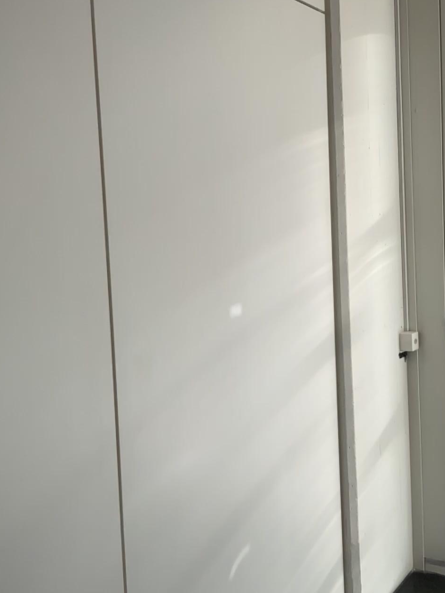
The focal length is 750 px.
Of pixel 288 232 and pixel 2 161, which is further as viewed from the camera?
pixel 288 232

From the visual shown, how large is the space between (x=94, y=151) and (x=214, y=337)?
0.63 metres

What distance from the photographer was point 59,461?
60.5 inches

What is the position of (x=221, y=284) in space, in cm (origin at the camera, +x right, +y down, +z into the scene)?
(0, -3, 203)

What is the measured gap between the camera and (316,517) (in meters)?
2.52

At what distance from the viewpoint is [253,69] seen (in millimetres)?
2139

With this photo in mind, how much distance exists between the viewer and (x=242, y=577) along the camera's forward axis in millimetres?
2132

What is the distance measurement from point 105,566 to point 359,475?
1274 millimetres

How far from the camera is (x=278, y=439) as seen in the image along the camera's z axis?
230 cm

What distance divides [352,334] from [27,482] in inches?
57.5

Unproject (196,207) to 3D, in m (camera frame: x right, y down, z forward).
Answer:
(-0.07, -0.23, 1.92)

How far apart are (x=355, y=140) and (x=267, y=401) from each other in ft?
3.35

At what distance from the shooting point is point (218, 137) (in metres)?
2.00

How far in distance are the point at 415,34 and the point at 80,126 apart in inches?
70.4

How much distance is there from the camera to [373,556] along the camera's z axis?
9.13 feet

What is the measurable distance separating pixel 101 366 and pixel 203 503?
1.82 ft

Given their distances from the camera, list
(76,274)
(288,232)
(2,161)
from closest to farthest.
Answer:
(2,161) < (76,274) < (288,232)

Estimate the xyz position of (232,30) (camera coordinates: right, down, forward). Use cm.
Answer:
(3, -73, 205)

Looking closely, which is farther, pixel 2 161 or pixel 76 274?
pixel 76 274

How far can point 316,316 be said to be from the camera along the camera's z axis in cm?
251

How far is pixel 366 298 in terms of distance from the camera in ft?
8.96

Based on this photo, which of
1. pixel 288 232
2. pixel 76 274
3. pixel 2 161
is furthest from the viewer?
pixel 288 232
